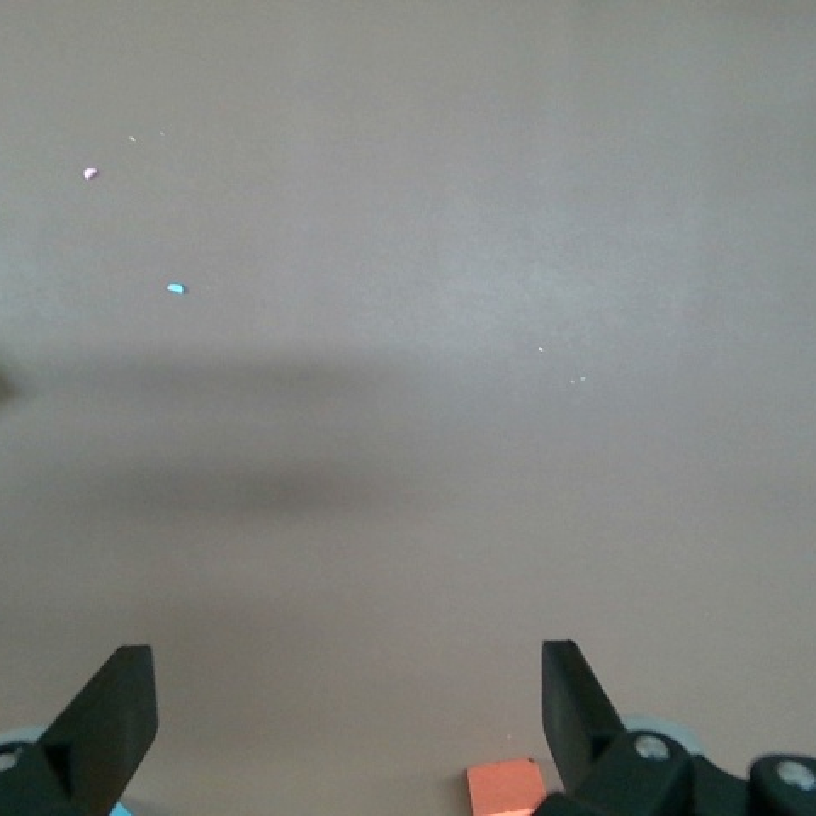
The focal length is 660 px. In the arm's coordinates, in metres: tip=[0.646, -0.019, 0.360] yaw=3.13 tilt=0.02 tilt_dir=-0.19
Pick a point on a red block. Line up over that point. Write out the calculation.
Red block: pixel (504, 789)
Spot straight below the gripper: (385, 434)
Gap right in the image ≈ 0.091 m
Gap up in the image ≈ -0.286 m
Image right, in the arm's axes = (cos(yaw), sin(yaw)) = (cos(3.13), sin(3.13)) = (-1.000, 0.012)
Image up, in the arm's axes = (-sin(yaw), cos(yaw)) = (-0.012, -1.000)
Move = gap right * image right + gap up * image up = 0.091 * (-1.000, 0.012) + (-0.286) * (-0.012, -1.000) = (-0.088, 0.287) m
New position = tip + move = (0.646, -0.019) + (-0.088, 0.287) = (0.558, 0.268) m
Length of the move = sqrt((-0.088)^2 + 0.287^2) = 0.300 m
Lined up to begin with (within 0.02 m)? 0.300 >= 0.02, so no
